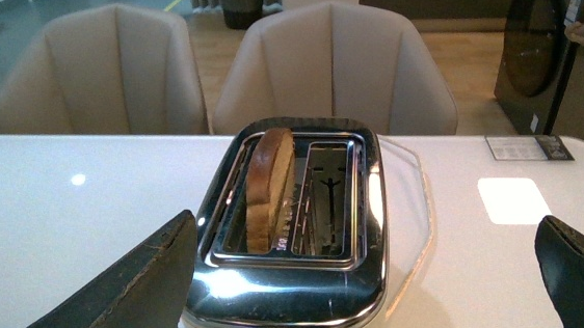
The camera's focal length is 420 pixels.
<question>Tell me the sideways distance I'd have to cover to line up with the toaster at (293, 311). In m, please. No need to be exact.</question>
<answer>0.03 m left</answer>
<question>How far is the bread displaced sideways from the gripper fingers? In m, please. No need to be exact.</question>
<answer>0.06 m left</answer>
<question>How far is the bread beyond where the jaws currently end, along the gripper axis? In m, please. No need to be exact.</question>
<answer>0.20 m</answer>
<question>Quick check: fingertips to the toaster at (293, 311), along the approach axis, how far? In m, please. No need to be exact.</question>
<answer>0.09 m</answer>
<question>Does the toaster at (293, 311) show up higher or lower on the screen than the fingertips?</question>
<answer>lower</answer>
